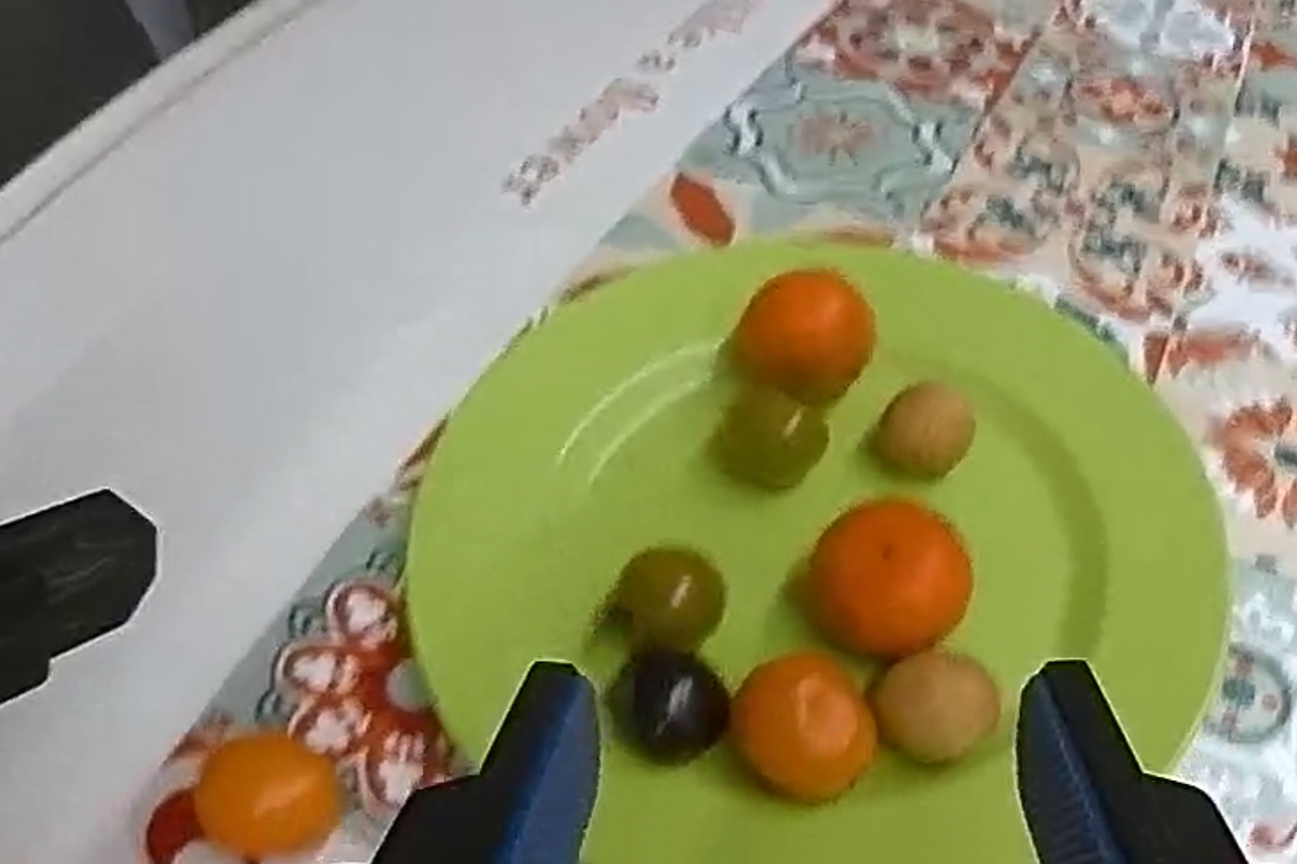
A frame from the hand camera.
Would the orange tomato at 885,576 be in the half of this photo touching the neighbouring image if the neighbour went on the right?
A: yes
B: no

A

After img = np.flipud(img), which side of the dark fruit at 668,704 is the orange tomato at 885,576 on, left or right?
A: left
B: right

B

